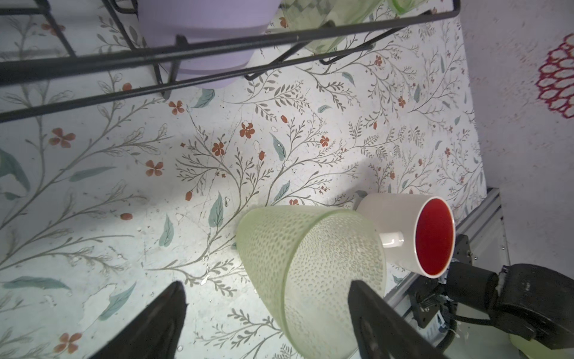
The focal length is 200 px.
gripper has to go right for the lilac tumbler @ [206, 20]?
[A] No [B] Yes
[A] No
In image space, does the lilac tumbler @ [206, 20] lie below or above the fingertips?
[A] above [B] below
[A] above
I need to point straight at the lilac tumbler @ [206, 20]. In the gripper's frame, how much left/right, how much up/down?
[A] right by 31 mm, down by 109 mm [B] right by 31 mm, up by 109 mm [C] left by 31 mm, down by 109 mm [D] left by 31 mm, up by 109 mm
[D] left by 31 mm, up by 109 mm
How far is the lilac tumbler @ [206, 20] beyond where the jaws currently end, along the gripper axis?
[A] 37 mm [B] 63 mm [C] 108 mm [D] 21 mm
[B] 63 mm
